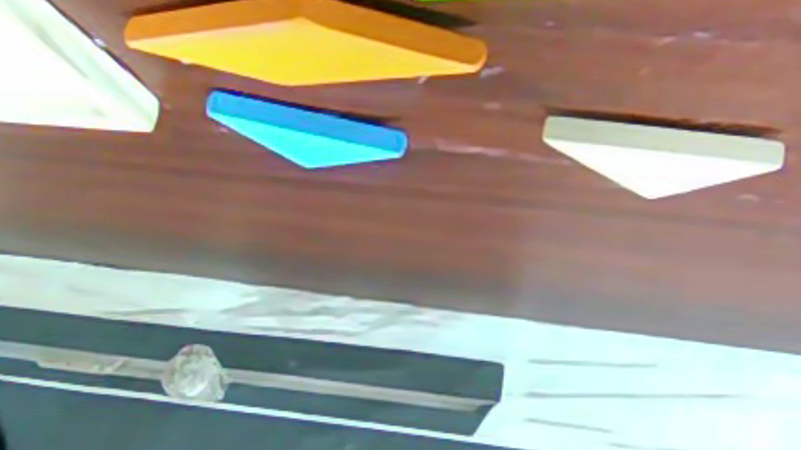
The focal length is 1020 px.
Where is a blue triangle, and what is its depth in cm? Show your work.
Pixel: (322, 138)
Opposite edges: (209, 116), (394, 157)
Apparent size = √((394 − 209)² + (157 − 116)²) = 189 px
True size ≈ 6.0 cm
Distance = focal length × true size / apparent size = 1020 × 6.0 / 189 = 32.4 cm
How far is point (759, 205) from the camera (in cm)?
33.7
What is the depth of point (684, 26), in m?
0.234
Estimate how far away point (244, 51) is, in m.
0.268
